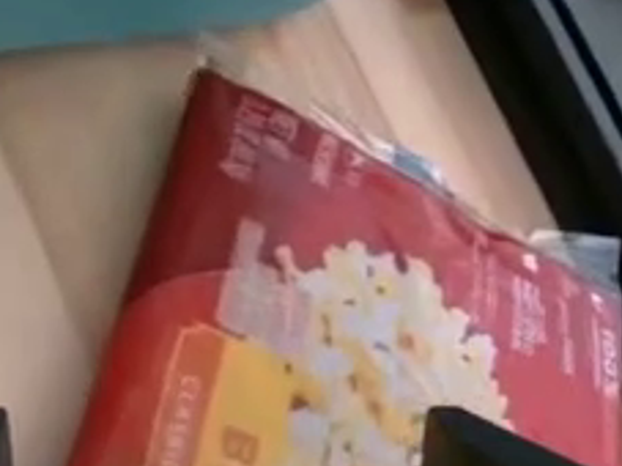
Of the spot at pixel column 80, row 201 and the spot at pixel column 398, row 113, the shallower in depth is the spot at pixel column 80, row 201.
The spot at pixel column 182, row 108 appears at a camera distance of 168 millimetres.
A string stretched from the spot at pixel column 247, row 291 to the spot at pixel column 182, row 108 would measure 43 millimetres.
